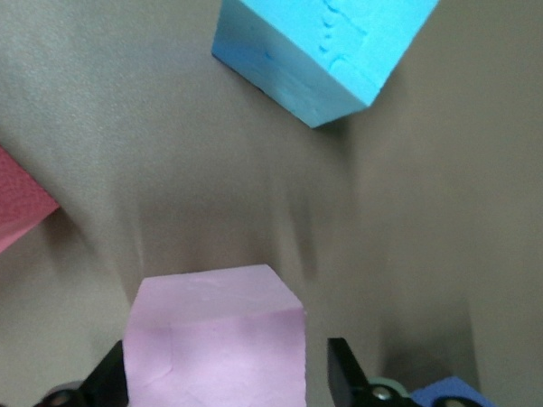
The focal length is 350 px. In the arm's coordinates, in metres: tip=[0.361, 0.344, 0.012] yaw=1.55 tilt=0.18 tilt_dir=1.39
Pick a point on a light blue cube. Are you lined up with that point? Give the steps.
Light blue cube: pixel (321, 56)
Going straight down, the gripper lands at: (233, 345)
Gap right in the image ≈ 0.027 m
Gap up in the image ≈ 0.119 m
Image right, in the arm's axes = (cos(yaw), sin(yaw)) = (cos(1.55), sin(1.55)) = (0.021, 1.000)
Image up, in the arm's axes = (-sin(yaw), cos(yaw)) = (-1.000, 0.021)
Move = gap right × image right + gap up × image up = 0.027 × (0.021, 1.000) + 0.119 × (-1.000, 0.021) = (-0.118, 0.029) m
Goal = tip + move = (0.361, 0.344) + (-0.118, 0.029) = (0.243, 0.373) m
Length of the move = √((-0.118)² + 0.029²) = 0.122 m
Lined up (within 0.02 m)? 0.122 ≥ 0.02, so no
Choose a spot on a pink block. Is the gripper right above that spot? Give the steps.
Pink block: pixel (214, 349)
Going straight down, the gripper lands at: (233, 345)
Gap right in the image ≈ -0.011 m
Gap up in the image ≈ 0.023 m
Image right, in the arm's axes = (cos(yaw), sin(yaw)) = (cos(1.55), sin(1.55)) = (0.021, 1.000)
Image up, in the arm's axes = (-sin(yaw), cos(yaw)) = (-1.000, 0.021)
Move = gap right × image right + gap up × image up = -0.011 × (0.021, 1.000) + 0.023 × (-1.000, 0.021) = (-0.023, -0.011) m
Goal = tip + move = (0.361, 0.344) + (-0.023, -0.011) = (0.338, 0.333) m
Length of the move = √((-0.023)² + (-0.011)²) = 0.025 m
Lined up (within 0.02 m)? 0.025 ≥ 0.02, so no
